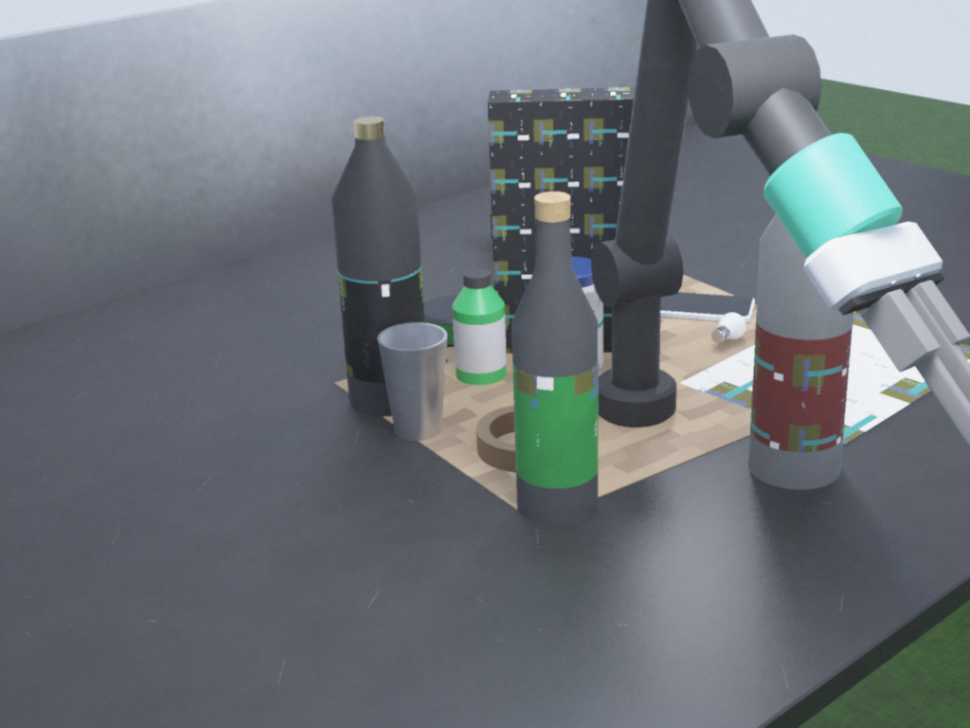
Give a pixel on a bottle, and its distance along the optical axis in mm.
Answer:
[796, 372], 1241 mm

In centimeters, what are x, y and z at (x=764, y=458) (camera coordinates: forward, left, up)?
(129.5, -26.6, -9.0)

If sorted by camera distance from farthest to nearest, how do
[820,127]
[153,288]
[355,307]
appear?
[153,288]
[355,307]
[820,127]

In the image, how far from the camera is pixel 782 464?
128.4 centimetres

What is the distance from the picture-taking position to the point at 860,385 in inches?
58.40

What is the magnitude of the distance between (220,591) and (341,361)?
47.1 cm

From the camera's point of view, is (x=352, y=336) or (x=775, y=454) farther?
(x=352, y=336)

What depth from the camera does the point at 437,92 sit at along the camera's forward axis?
2.060m

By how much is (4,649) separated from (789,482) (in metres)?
0.712

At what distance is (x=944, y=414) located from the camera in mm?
1417

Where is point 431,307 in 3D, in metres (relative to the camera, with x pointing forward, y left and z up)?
(1.638, 0.064, 0.068)

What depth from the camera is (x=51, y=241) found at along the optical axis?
1718mm

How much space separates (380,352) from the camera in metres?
1.379

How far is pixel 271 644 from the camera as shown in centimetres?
110.0

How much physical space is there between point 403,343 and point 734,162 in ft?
3.363

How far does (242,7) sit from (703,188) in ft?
2.520

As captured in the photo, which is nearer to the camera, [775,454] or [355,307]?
[775,454]

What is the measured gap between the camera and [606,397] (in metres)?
1.411
